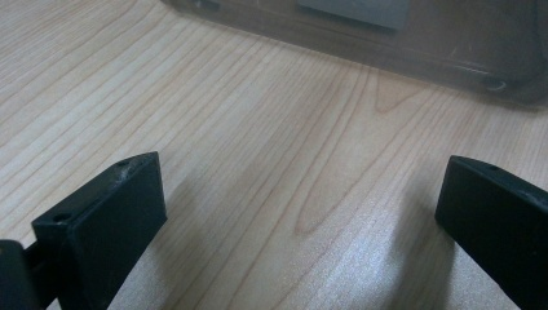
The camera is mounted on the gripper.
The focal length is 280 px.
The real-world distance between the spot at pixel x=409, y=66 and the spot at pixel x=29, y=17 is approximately 18.3 cm.
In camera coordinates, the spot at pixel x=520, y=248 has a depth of 6.2 cm.
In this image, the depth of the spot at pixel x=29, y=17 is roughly 13.7 cm.
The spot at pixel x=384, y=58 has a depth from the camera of 12.7 cm.
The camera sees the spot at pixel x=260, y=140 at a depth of 10.8 cm.
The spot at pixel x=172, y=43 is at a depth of 13.0 cm.
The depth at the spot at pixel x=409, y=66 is 12.5 cm.
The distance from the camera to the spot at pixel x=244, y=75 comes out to 12.2 cm.
